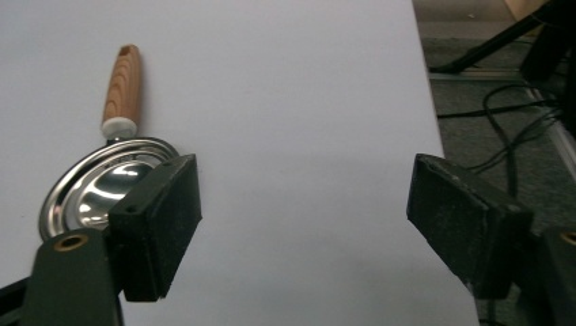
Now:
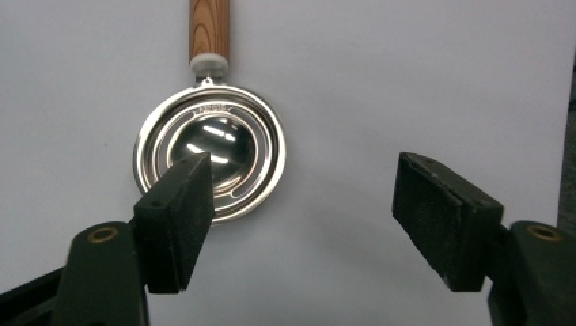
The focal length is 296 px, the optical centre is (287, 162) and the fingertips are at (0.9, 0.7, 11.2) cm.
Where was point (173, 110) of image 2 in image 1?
[84, 169]
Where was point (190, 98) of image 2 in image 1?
[101, 156]
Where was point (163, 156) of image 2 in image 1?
[73, 207]
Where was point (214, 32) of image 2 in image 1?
[122, 104]
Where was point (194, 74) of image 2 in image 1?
[105, 138]
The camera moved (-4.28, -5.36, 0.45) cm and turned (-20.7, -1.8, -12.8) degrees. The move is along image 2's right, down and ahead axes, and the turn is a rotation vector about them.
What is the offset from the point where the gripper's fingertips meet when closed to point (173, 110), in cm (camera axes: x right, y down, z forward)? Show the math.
Same point in image 1: (84, 169)
Lens distortion: small
Without the rotation = (84, 169) rotated by (20.7, 1.8, 12.8) degrees = (96, 11)
Shift in y = 11 - 110 = -99 px
Pixels from centre = 11 - 162 = -151 px
Depth = (focal length × move down - pixels from centre × move ahead) / shift = (296 × (-5.36) - (-151) × 0.45) / (-99) = (-1586.56 - (-67.95)) / (-99) = -1518.61 / (-99) = 15.3 cm
Right of the camera = (x - centre x) × depth / focal length = (173 - 287) × 15.3 / 296 = -5.9 cm
Down from the camera = (y - centre y) × depth / focal length = (110 - 162) × 15.3 / 296 = -2.7 cm
Offset = (right, down, depth) - fingertips = (-5.9, -2.7, 15.3) - (0.9, 0.7, 11.2) = (-6.8, -3.4, 4.1) cm
Is that point where the fingertips would close? no
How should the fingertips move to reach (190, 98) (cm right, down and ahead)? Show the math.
Same point in image 1: (101, 156)
Lens distortion: small
Without the rotation = (101, 156) rotated by (20.7, 1.8, 12.8) degrees = (114, 0)
Shift in y = 0 - 98 = -98 px
Pixels from centre = 0 - 162 = -162 px
Depth = (focal length × move down - pixels from centre × move ahead) / shift = (296 × (-5.36) - (-162) × 0.45) / (-98) = (-1586.56 - (-72.9)) / (-98) = -1513.66 / (-98) = 15.4 cm
Right of the camera = (x - centre x) × depth / focal length = (190 - 287) × 15.4 / 296 = -5.0 cm
Down from the camera = (y - centre y) × depth / focal length = (98 - 162) × 15.4 / 296 = -3.3 cm
Offset = (right, down, depth) - fingertips = (-5.0, -3.3, 15.4) - (0.9, 0.7, 11.2) = (-5.9, -4.0, 4.2) cm
Is that point where the fingertips would close? no
